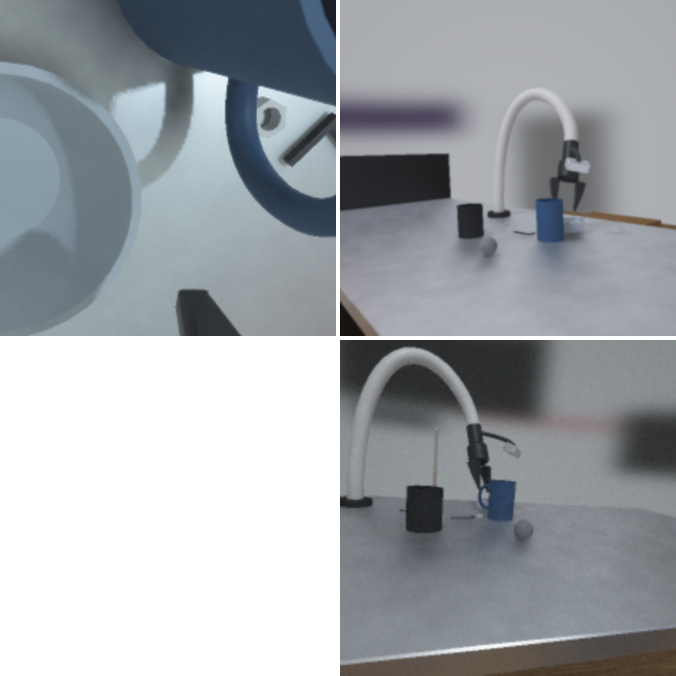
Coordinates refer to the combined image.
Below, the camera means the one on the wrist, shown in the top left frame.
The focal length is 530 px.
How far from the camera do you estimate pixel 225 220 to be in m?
0.218

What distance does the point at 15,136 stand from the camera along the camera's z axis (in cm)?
17.6

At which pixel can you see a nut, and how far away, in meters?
(276,117), 0.208 meters

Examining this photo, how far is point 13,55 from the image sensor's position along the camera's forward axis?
0.173 meters

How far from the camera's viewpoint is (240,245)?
22.4 centimetres

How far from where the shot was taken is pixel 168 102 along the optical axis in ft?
0.643
